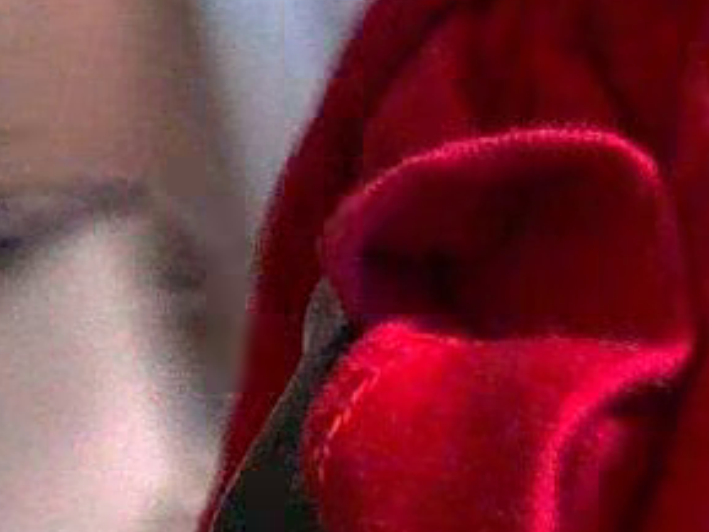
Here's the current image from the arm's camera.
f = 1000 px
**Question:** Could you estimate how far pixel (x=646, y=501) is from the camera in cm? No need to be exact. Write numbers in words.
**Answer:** five centimetres

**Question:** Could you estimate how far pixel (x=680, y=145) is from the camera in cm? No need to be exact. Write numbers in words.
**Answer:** six centimetres

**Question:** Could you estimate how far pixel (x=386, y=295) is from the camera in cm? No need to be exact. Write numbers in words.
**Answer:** seven centimetres

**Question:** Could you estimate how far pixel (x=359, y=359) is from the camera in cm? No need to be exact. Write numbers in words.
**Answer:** six centimetres

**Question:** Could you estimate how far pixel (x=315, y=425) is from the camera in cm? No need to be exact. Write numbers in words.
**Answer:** six centimetres

